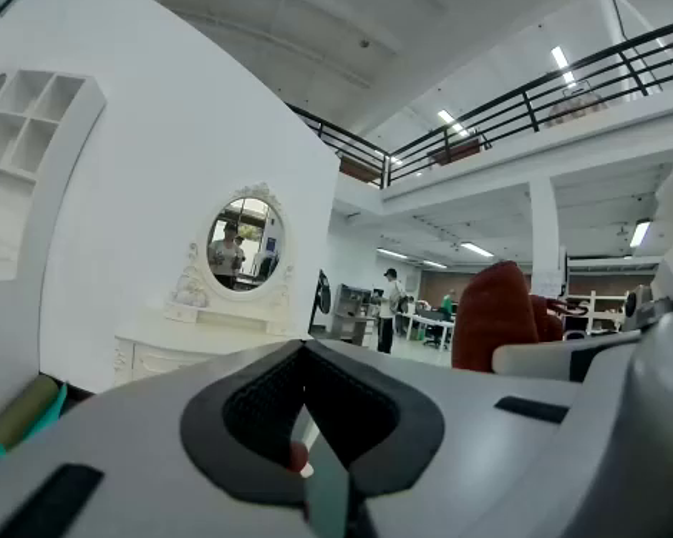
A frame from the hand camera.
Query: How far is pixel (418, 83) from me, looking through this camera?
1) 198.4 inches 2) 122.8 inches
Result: 2
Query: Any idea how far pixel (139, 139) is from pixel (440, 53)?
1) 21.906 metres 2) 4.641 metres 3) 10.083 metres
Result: 2
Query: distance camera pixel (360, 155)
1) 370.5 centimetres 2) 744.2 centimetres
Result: 1
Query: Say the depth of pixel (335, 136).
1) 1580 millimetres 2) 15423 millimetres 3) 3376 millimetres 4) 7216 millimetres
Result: 3
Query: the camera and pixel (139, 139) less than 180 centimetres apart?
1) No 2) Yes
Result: 2
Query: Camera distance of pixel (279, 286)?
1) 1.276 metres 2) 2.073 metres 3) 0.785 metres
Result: 1
